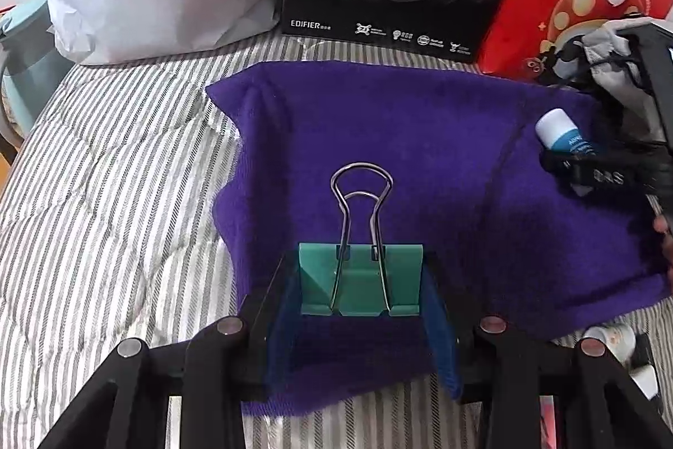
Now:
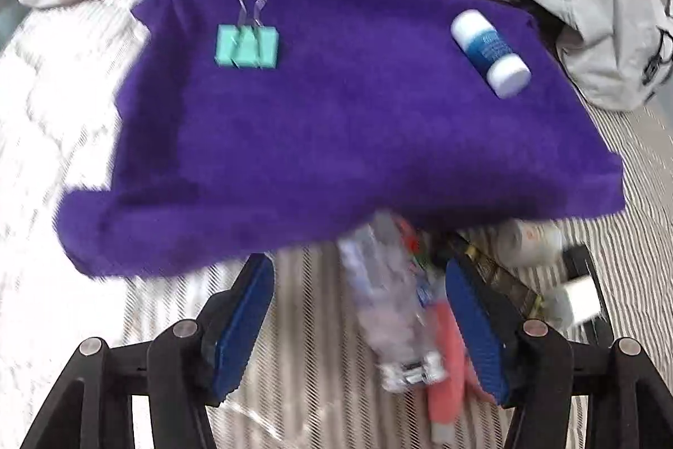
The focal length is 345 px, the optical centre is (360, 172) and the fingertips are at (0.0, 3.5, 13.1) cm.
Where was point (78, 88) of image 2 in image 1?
[147, 179]
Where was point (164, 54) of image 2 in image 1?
[259, 152]
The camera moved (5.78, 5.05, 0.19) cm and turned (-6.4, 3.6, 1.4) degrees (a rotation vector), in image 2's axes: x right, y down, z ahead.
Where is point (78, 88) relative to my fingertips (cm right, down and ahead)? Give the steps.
Match in image 1: (147, 179)
Lens distortion: too large to triangulate
Estimated depth ≈ 19.1 cm
Right of the camera ≈ -21.5 cm
Down from the camera ≈ -6.4 cm
From the fingertips = (right, down, depth) − fingertips = (-21.5, -6.4, 19.1) − (0.0, 3.5, 13.1) = (-21.5, -9.9, 6.0) cm
Between the fingers? no
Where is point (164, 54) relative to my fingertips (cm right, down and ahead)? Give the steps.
Match in image 1: (259, 152)
Lens distortion: too large to triangulate
Estimated depth ≈ 18.9 cm
Right of the camera ≈ -12.8 cm
Down from the camera ≈ -7.7 cm
From the fingertips = (right, down, depth) − fingertips = (-12.8, -7.7, 18.9) − (0.0, 3.5, 13.1) = (-12.8, -11.2, 5.8) cm
Between the fingers? no
